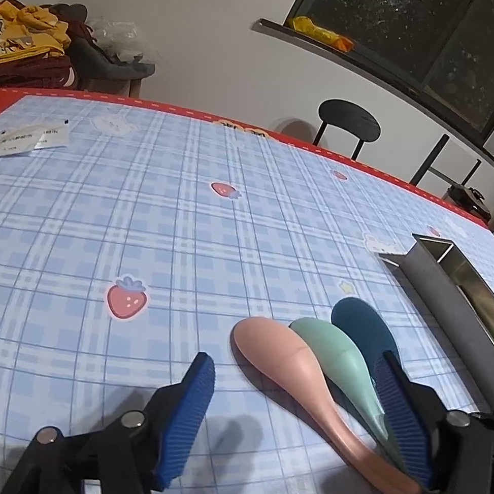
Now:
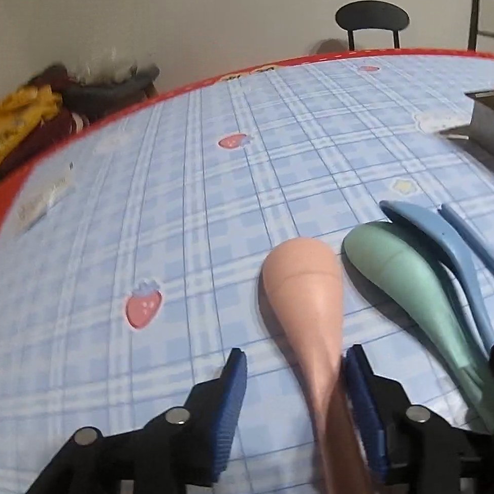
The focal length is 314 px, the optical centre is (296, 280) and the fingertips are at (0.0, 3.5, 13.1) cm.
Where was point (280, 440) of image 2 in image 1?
[242, 443]
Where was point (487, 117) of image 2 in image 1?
[422, 258]
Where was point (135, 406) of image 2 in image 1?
[107, 388]
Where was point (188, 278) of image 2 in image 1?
[173, 293]
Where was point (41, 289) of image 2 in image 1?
[8, 229]
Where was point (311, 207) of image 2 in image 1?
[280, 277]
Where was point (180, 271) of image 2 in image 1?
[167, 284]
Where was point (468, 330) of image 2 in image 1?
[380, 408]
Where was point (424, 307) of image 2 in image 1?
[359, 390]
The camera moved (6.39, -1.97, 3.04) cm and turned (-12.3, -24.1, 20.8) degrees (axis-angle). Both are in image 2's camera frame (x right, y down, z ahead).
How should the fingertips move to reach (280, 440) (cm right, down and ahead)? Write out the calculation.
Match in image 1: (242, 443)
Lens distortion: large, but it has little effect on this depth
With the camera's turn undone = (242, 443) rotated by (12.3, 24.1, -20.8) degrees = (421, 356)
Disparity in x = 421 - 280 = 141 px
Pixels from centre = 421 - 296 = 125 px
Depth = (focal length · move right - pixels from centre · move ahead) / disparity = (314 · 6.39 - 125 · 3.04) / 141 = (2006.46 - 380) / 141 = 1626.46 / 141 = 11.5 cm
Right of the camera ≈ -0.6 cm
Down from the camera ≈ 6.4 cm
Offset = (right, down, depth) - fingertips = (-0.6, 6.4, 11.5) - (0.0, 3.5, 13.1) = (-0.6, 2.9, -1.6) cm
Between the fingers? no
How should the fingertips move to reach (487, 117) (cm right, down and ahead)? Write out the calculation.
Match in image 1: (422, 258)
Lens distortion: too large to triangulate
Depth by eye ≈ 18.4 cm
Right of the camera ≈ 14.8 cm
Down from the camera ≈ -12.6 cm
Offset = (right, down, depth) - fingertips = (14.8, -12.6, 18.4) - (0.0, 3.5, 13.1) = (14.8, -16.1, 5.3) cm
Between the fingers? no
